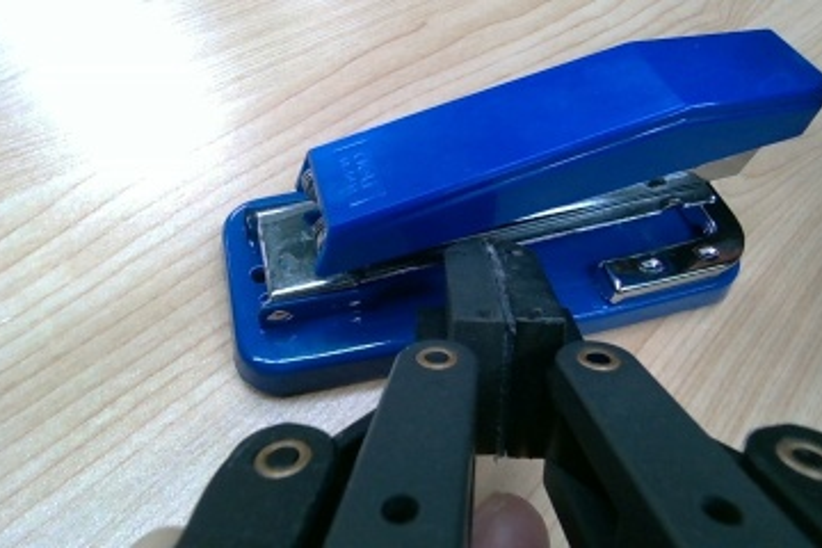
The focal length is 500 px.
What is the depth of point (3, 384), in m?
0.10
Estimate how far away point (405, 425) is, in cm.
4.8
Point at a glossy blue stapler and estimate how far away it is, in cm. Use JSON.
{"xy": [565, 163], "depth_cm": 9.3}
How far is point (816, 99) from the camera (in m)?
0.10
